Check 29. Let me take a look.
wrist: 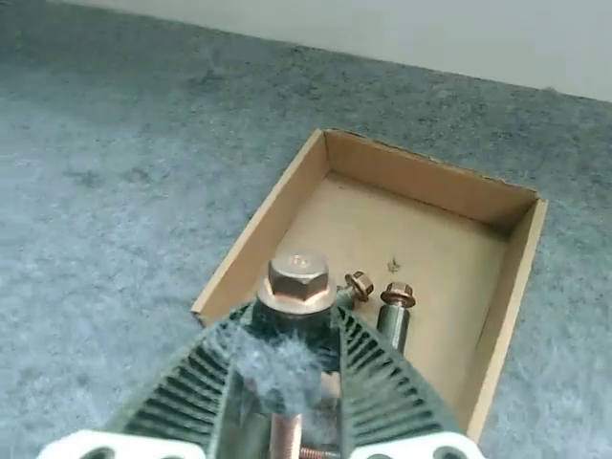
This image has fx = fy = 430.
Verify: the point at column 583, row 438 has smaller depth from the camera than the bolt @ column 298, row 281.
no
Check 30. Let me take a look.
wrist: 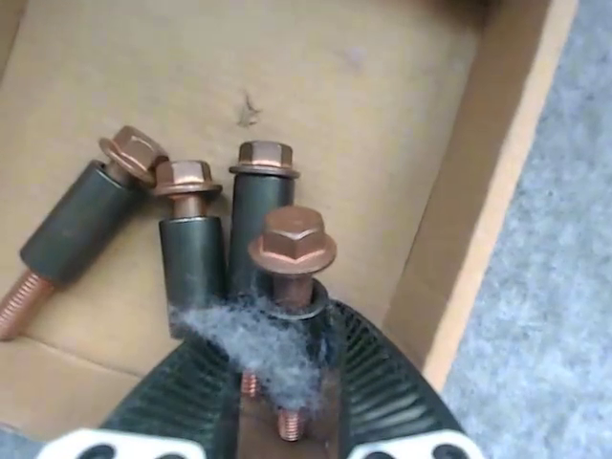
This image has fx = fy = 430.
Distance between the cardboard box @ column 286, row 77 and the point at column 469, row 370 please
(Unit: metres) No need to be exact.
~0.11 m
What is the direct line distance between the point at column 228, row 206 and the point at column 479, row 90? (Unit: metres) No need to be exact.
~0.08 m
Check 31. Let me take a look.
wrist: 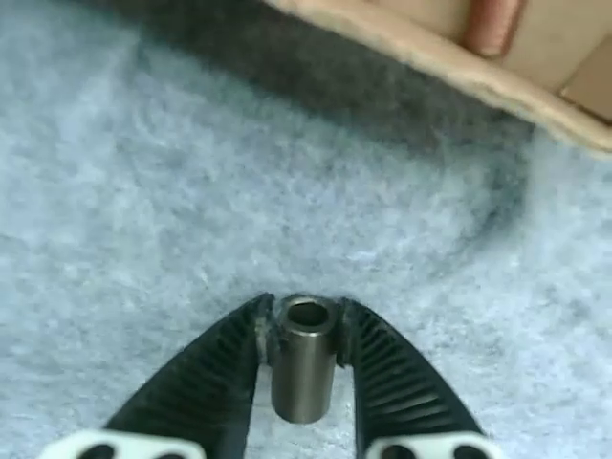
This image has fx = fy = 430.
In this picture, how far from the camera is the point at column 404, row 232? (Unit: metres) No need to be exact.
~0.11 m
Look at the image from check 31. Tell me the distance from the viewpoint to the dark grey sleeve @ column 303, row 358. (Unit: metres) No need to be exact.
~0.11 m
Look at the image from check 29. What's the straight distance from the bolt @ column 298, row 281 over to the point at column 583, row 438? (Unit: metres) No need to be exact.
~0.21 m
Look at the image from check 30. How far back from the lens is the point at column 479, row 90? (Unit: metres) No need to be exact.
~0.13 m
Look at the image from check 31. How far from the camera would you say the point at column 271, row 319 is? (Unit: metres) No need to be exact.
~0.11 m
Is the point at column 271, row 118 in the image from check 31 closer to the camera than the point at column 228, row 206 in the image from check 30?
yes
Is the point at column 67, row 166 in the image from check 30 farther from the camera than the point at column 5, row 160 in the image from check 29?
no
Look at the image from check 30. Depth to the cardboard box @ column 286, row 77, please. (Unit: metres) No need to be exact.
~0.13 m
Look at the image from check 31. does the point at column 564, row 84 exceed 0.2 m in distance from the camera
no
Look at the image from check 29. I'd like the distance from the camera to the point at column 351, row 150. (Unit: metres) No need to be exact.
~0.31 m
